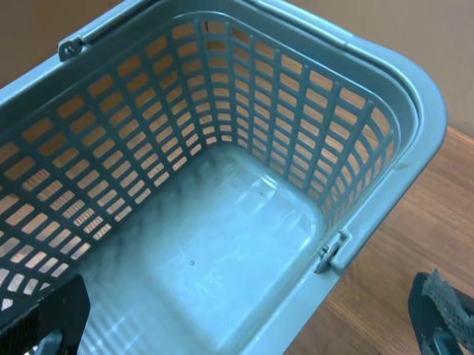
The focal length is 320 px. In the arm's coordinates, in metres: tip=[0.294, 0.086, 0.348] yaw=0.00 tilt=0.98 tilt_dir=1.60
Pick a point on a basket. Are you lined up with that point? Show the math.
Basket: at (187, 168)
Going straight down, the gripper lands at: (255, 324)
Offset right in the image ≈ -0.113 m
Offset up in the image ≈ 0.246 m
Image right, in the arm's axes = (cos(yaw), sin(yaw)) = (cos(0.00), sin(0.00)) = (1.000, 0.000)
Image up, in the arm's axes = (-sin(yaw), cos(yaw)) = (0.000, 1.000)
Move = offset right · image right + offset up · image up = -0.113 · (1.000, 0.000) + 0.246 · (0.000, 1.000) = (-0.113, 0.246) m
Target = tip + move = (0.294, 0.086) + (-0.113, 0.246) = (0.181, 0.332) m
Distance to move = √((-0.113)² + 0.246²) = 0.271 m
Lined up (within 0.02 m)? 0.271 ≥ 0.02, so no
